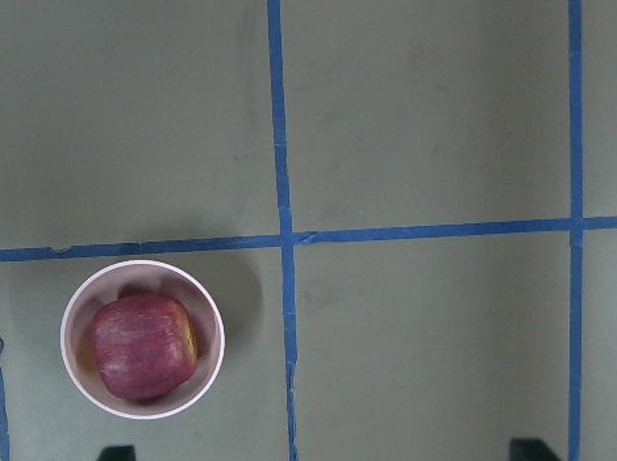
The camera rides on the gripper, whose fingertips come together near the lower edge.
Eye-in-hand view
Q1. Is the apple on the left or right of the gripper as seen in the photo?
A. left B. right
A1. A

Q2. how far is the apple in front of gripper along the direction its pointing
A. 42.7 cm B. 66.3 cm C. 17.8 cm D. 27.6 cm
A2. D

